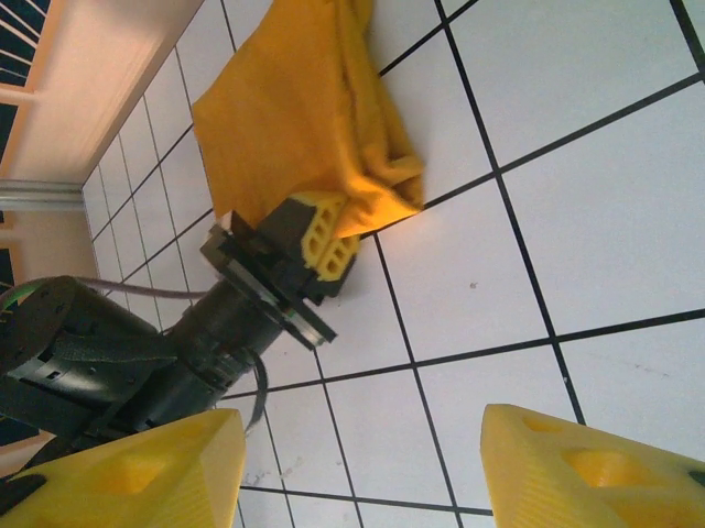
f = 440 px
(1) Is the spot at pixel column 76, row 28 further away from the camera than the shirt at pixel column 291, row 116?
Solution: yes
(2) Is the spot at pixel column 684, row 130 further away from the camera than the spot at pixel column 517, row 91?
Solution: no
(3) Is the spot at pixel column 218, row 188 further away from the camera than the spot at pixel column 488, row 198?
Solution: yes
